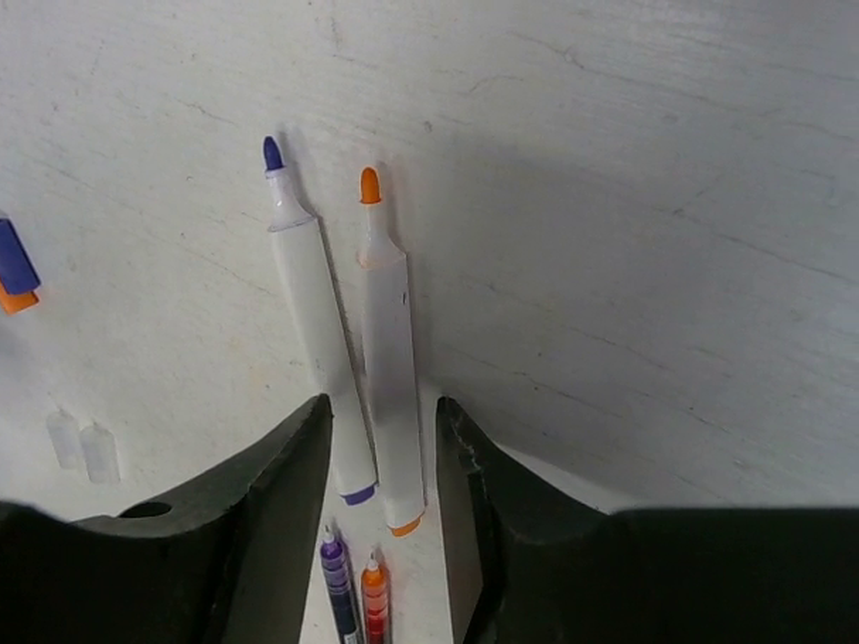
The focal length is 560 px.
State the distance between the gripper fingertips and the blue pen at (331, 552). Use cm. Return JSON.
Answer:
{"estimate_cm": 9.0}
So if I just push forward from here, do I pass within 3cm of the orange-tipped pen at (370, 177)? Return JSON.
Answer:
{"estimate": false}
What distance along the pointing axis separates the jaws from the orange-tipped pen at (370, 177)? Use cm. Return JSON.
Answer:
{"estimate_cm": 2.2}
